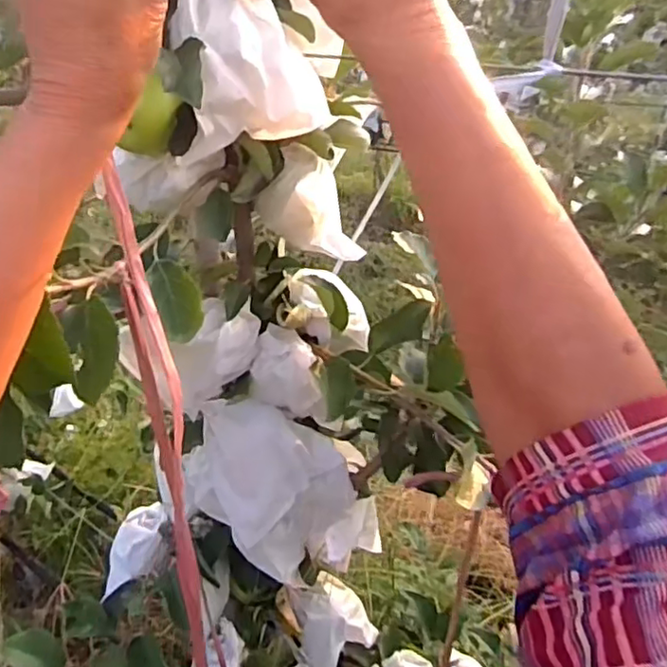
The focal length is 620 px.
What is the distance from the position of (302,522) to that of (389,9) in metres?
0.55

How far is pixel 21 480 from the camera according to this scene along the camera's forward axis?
1.14m

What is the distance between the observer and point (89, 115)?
244 mm

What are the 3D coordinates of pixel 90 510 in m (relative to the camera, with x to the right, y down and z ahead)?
(-0.485, 0.351, 1.184)

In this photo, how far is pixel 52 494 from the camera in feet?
3.75

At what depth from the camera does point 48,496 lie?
3.733 feet

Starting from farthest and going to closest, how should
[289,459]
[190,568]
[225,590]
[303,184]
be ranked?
1. [225,590]
2. [289,459]
3. [303,184]
4. [190,568]

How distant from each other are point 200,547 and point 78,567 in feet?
1.94

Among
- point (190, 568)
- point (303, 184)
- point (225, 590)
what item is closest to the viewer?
point (190, 568)

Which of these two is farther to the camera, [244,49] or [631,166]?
[631,166]

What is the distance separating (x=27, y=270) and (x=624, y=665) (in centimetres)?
26.9

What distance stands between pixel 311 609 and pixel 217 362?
1.369ft

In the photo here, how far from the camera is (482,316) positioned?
268 mm

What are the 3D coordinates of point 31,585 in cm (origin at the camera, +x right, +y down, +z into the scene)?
(-70.5, 58.9, 137.4)

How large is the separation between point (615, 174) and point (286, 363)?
551 millimetres

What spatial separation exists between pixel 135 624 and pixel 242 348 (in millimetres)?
396

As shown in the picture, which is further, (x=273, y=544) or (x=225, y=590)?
(x=225, y=590)

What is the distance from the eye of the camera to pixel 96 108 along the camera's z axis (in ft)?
0.80

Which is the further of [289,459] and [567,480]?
[289,459]

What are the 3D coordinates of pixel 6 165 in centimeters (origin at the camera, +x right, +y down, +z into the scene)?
(-13.7, -7.0, 24.1)

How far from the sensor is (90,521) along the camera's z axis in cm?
117.4

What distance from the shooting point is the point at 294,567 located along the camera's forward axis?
2.220ft

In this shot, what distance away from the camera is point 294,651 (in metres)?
0.79
